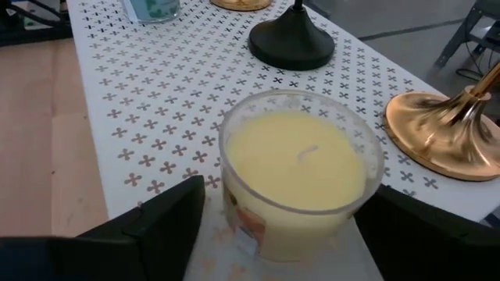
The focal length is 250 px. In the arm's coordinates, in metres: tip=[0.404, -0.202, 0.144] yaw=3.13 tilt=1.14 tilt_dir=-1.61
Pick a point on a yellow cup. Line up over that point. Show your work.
Yellow cup: pixel (295, 179)
Spot straight below the gripper: (275, 183)
Offset right in the image ≈ 0.001 m
Offset up in the image ≈ -0.019 m
Image right, in the arm's axes = (cos(yaw), sin(yaw)) = (cos(3.13), sin(3.13)) = (-1.000, 0.012)
Image up, in the arm's axes = (-sin(yaw), cos(yaw)) = (-0.012, -1.000)
Move = offset right × image right + offset up × image up = 0.001 × (-1.000, 0.012) + (-0.019) × (-0.012, -1.000) = (-0.001, 0.019) m
Target = tip + move = (0.404, -0.202) + (-0.001, 0.019) = (0.403, -0.183) m
Distance to move = √((-0.001)² + 0.019²) = 0.019 m
Lined up before moving (within 0.02 m)? 0.019 < 0.02, so yes
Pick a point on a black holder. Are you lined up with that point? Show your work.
Black holder: pixel (291, 45)
Spot straight below the gripper: (275, 183)
Offset right in the image ≈ 0.018 m
Offset up in the image ≈ 0.112 m
Image right, in the arm's axes = (cos(yaw), sin(yaw)) = (cos(3.13), sin(3.13)) = (-1.000, 0.012)
Image up, in the arm's axes = (-sin(yaw), cos(yaw)) = (-0.012, -1.000)
Move = offset right × image right + offset up × image up = 0.018 × (-1.000, 0.012) + 0.112 × (-0.012, -1.000) = (-0.019, -0.112) m
Target = tip + move = (0.404, -0.202) + (-0.019, -0.112) = (0.385, -0.314) m
Distance to move = √((-0.019)² + (-0.112)²) = 0.114 m
Lined up (within 0.02 m)? 0.114 ≥ 0.02, so no
